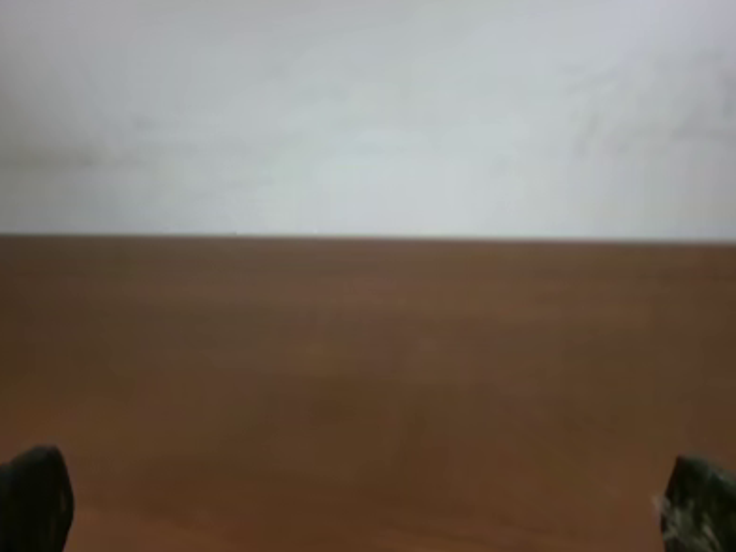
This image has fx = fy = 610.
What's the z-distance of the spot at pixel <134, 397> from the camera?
62.2 cm
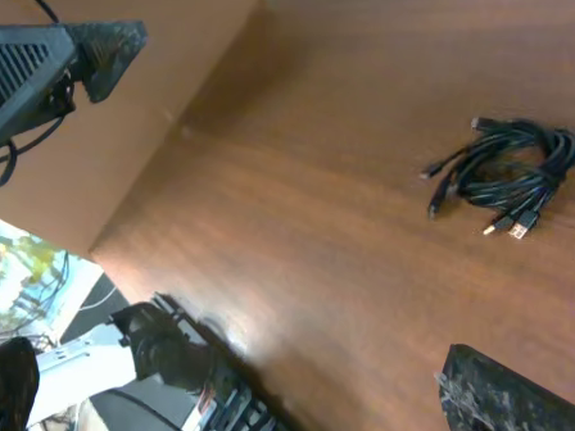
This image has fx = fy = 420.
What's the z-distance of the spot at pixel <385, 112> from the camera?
64.6 cm
